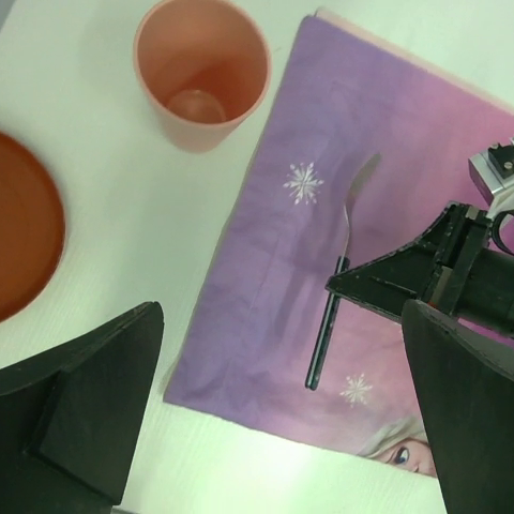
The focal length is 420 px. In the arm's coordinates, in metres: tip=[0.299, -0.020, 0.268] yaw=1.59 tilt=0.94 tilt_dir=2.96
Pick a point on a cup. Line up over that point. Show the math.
Cup: pixel (202, 56)
Going straight down, the gripper lands at: (213, 287)
Offset right in the image ≈ -0.015 m
Offset up in the image ≈ 0.188 m
Image right, in the arm's axes = (cos(yaw), sin(yaw)) = (cos(1.59), sin(1.59)) = (-0.019, 1.000)
Image up, in the arm's axes = (-sin(yaw), cos(yaw)) = (-1.000, -0.019)
Move = offset right · image right + offset up · image up = -0.015 · (-0.019, 1.000) + 0.188 · (-1.000, -0.019) = (-0.188, -0.019) m
New position = tip + move = (0.299, -0.020) + (-0.188, -0.019) = (0.111, -0.039) m
Length of the move = √((-0.188)² + (-0.019)²) = 0.189 m
Lined up before moving (within 0.02 m)? 0.189 ≥ 0.02, so no
